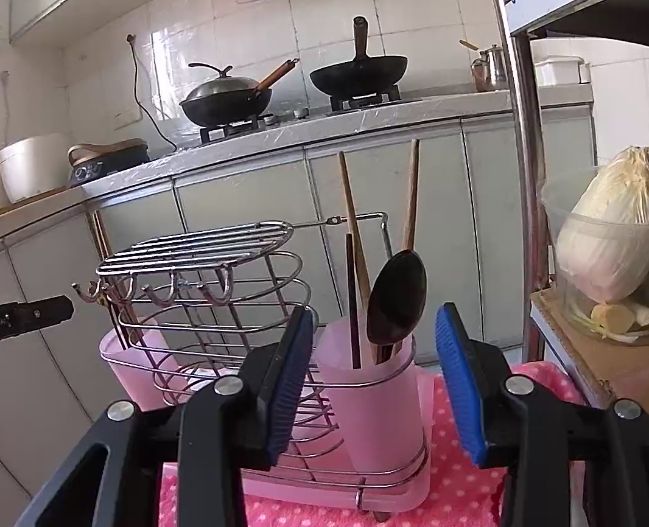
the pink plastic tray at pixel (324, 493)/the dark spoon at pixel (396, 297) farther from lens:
the pink plastic tray
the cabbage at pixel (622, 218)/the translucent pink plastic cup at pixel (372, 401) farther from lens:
the cabbage
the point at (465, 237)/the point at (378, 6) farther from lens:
the point at (378, 6)
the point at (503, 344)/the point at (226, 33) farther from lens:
the point at (226, 33)
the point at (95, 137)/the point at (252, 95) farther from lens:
the point at (95, 137)
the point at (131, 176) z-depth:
0.992 meters
